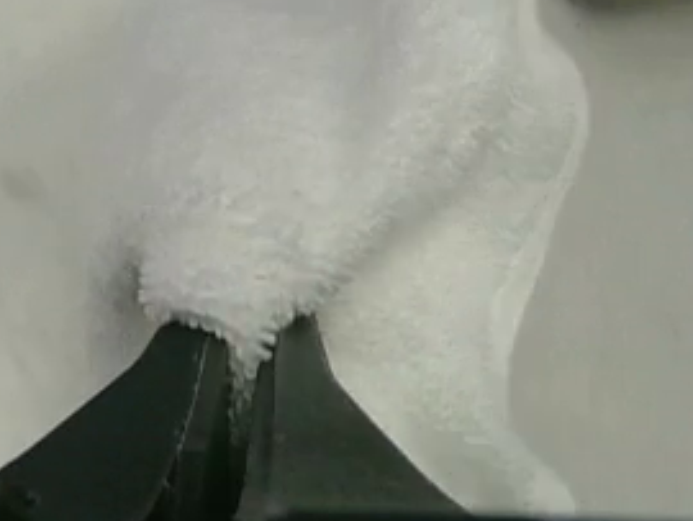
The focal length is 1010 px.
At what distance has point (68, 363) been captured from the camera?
15.24 inches

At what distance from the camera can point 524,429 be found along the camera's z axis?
43.6cm

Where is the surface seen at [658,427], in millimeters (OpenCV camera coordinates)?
(135, 72, 455)

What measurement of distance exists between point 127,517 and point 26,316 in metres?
0.33

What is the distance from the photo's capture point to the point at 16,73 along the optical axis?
408 mm

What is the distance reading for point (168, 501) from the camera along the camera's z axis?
0.07 metres

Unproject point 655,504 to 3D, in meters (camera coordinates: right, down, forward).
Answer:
(0.131, 0.103, 0.445)

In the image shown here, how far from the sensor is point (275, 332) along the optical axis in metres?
0.12

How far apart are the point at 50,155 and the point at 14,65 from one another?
4.2 cm

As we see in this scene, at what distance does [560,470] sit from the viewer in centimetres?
43.6

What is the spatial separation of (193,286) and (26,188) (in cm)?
29.1

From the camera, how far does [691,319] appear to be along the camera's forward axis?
0.47 m

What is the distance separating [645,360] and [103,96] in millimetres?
264

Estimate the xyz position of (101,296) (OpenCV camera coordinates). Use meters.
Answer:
(-0.097, 0.014, 0.396)

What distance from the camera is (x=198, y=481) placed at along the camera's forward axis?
0.08m

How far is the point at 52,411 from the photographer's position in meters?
0.38
